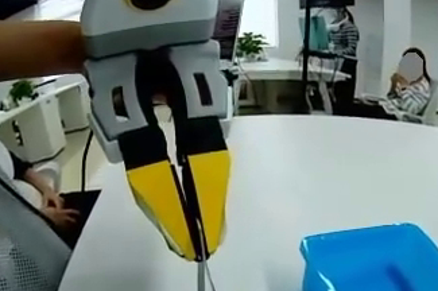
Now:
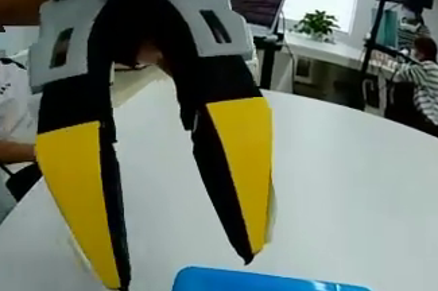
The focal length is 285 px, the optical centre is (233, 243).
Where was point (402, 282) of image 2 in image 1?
hidden
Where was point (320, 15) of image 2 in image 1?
[248, 37]
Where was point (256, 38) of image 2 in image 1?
[223, 72]
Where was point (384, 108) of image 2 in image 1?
[330, 108]
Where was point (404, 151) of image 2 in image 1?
[375, 138]
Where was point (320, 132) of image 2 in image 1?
[306, 140]
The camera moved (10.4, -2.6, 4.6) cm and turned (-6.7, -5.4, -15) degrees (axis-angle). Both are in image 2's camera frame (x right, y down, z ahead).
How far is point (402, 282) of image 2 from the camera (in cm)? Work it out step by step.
In image 1: hidden, so can't triangulate
Depth ≈ 23.6 cm
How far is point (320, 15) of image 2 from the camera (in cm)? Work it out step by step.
In image 1: (248, 37)
Lens distortion: too large to triangulate
Depth ≈ 209.2 cm
